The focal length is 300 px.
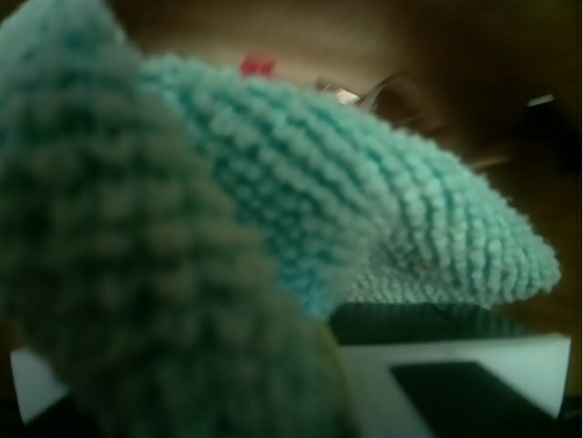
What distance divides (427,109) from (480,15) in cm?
4.9

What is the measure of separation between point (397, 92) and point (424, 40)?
0.027 meters

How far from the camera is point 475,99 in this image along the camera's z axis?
0.438ft

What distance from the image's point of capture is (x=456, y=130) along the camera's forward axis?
5.33 inches

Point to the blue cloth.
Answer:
(301, 219)

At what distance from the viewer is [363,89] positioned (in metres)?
0.133

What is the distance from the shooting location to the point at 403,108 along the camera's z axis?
135mm

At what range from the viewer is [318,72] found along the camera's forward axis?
0.432 ft

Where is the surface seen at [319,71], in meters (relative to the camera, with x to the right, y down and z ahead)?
(0.019, -0.067, 0.132)

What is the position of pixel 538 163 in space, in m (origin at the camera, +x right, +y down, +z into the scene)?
(0.122, -0.028, 0.130)

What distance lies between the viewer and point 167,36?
0.126 metres

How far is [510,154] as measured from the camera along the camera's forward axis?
0.135m

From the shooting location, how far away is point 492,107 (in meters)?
0.133

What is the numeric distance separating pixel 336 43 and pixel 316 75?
0.017 metres

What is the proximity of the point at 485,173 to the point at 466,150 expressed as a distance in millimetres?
15
